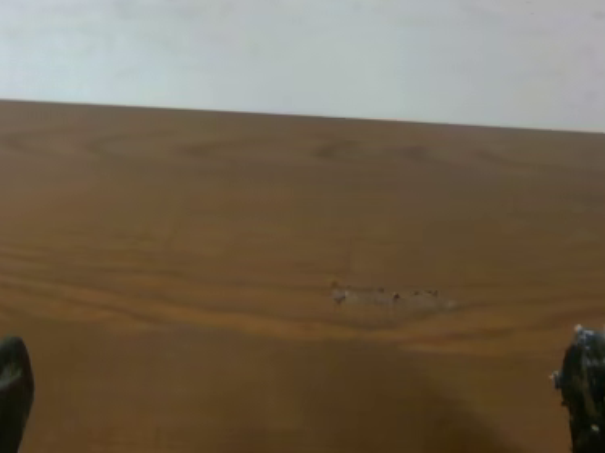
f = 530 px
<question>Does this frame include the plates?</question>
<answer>No.</answer>
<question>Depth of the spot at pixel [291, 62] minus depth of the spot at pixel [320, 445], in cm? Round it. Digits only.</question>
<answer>30</answer>
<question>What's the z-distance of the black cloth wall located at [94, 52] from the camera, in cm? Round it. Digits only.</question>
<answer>Not in the image.</answer>
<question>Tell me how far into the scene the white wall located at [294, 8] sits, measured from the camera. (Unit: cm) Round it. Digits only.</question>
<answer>54</answer>
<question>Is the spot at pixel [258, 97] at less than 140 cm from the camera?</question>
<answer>Yes.</answer>
